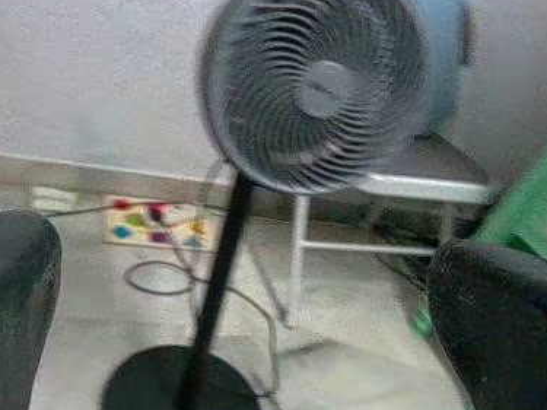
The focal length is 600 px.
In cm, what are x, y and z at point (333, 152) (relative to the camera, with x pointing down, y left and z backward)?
(-5.9, -6.6, -69.6)

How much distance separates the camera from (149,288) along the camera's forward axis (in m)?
1.254

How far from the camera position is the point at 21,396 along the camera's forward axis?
79 mm

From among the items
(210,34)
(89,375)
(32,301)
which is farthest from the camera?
(89,375)

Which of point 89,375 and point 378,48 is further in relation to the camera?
point 89,375

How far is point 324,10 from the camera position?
24.65 inches

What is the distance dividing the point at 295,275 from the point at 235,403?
32.5 cm

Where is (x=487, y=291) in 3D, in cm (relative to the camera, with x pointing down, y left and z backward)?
(1.2, -3.0, -8.8)

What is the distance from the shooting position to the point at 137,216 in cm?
144.2

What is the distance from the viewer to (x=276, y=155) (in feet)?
2.223

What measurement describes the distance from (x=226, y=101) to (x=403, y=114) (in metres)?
0.209

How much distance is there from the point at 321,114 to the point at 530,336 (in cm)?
59.2

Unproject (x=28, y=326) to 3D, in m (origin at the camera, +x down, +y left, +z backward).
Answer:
(0.017, 0.034, -0.079)

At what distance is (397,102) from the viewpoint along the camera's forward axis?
2.285 feet

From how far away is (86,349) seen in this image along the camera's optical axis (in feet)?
3.505

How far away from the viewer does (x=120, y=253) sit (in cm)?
131.7

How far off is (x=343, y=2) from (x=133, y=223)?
0.923 meters

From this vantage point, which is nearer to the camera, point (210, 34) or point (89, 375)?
point (210, 34)

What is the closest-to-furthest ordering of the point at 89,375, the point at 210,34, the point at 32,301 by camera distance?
the point at 32,301 < the point at 210,34 < the point at 89,375

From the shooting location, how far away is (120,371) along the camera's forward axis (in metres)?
1.031

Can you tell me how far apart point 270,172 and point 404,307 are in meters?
0.909
